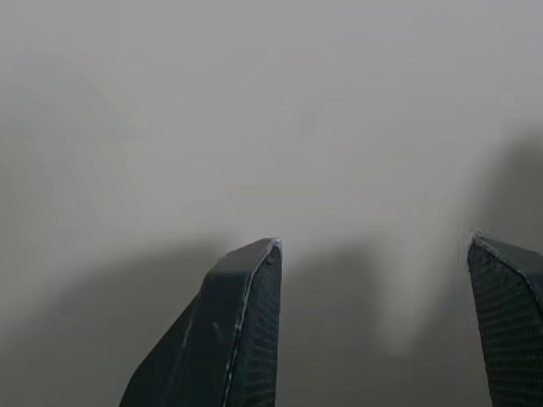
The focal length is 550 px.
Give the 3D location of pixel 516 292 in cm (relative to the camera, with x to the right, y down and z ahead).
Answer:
(3.6, 1.3, 7.7)

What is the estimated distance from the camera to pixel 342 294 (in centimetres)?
11.0

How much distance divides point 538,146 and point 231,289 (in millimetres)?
97

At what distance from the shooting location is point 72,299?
0.107 metres

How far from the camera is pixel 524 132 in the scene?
13.5 cm

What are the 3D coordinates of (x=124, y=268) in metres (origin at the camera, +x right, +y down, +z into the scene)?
(-0.029, 0.013, 0.111)

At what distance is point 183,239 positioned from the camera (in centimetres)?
11.5

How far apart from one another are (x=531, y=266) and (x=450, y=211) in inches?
1.77

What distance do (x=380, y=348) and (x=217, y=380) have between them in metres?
0.049

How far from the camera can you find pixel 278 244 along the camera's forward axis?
113 mm

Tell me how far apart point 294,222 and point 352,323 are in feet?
0.085

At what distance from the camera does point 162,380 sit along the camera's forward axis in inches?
2.58

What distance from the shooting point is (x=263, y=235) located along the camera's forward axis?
11.7 centimetres

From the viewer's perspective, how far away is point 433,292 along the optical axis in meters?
0.111

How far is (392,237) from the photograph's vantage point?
0.118 meters

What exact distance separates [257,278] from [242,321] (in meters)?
0.015

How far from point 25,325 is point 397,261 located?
74 millimetres

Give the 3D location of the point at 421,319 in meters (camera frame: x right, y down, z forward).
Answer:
(0.030, 0.024, 0.108)
